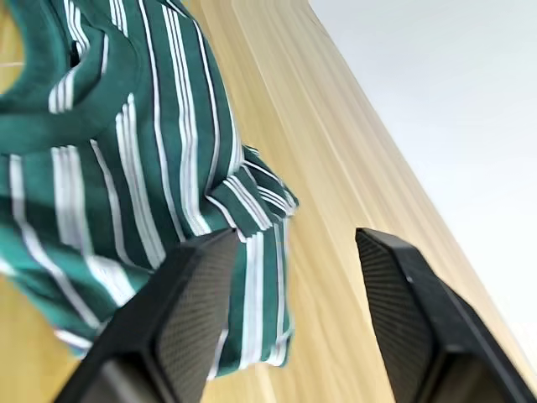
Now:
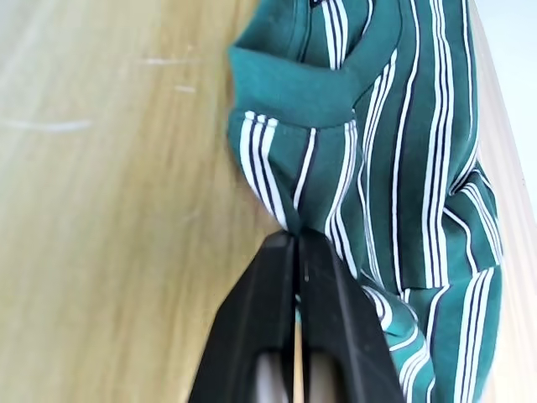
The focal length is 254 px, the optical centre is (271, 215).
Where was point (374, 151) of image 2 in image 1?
[170, 179]
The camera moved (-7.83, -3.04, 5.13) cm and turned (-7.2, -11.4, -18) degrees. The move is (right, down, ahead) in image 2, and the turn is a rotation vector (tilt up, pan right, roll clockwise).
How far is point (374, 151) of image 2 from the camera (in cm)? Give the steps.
Match in image 1: (170, 179)
Lens distortion: small
Without the rotation = (170, 179) rotated by (7.2, 11.4, 18) degrees = (242, 127)
Shift in x = 242 - 374 = -132 px
Pixels from centre = 242 - 271 = -29 px
Depth = (focal length * move right - pixels from centre * move ahead) / shift = (254 * (-7.83) - (-29) * 5.13) / (-132) = (-1988.82 - (-148.77)) / (-132) = -1840.05 / (-132) = 13.9 cm
